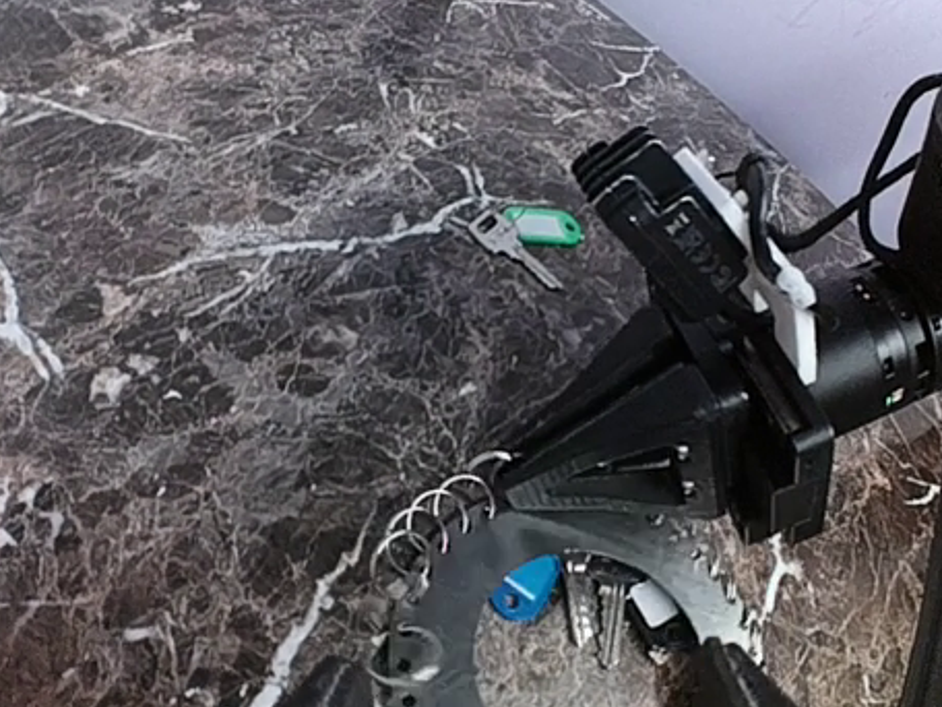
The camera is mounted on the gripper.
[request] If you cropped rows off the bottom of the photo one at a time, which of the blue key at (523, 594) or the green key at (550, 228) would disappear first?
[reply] the blue key
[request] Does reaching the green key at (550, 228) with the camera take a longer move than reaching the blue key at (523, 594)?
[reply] yes
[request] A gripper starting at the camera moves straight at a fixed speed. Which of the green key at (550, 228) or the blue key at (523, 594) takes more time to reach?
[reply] the green key
